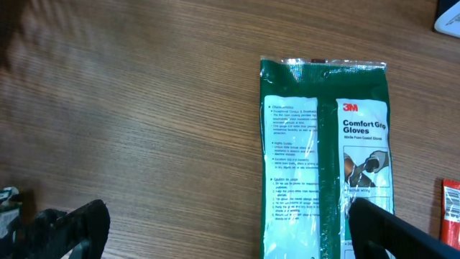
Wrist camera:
What's the left-right separation from the fingertips to the package at (325,104)?
Answer:
3.7 in to the right, approximately.
Is the red snack packet at (448,206) on the left or right of the gripper as seen in the photo?
Answer:
From what I can see, right.
How much reach is still needed along the approach axis to get level with the red snack packet at (448,206)?
Answer:
About 4.1 in along the axis.
